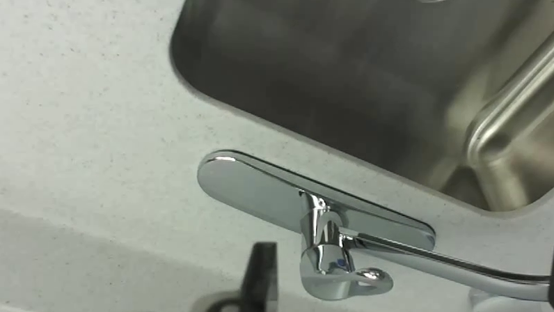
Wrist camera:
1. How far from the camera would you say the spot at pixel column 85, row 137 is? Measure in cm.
46 cm
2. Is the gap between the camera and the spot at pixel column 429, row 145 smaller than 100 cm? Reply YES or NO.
YES
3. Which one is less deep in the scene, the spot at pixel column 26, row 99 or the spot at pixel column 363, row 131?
the spot at pixel column 26, row 99
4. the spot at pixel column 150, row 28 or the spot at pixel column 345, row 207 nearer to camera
the spot at pixel column 150, row 28
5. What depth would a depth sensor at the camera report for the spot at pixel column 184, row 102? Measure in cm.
43 cm
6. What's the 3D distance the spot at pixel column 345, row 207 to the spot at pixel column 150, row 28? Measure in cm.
23 cm
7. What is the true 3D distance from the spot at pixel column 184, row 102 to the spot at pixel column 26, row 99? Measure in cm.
13 cm
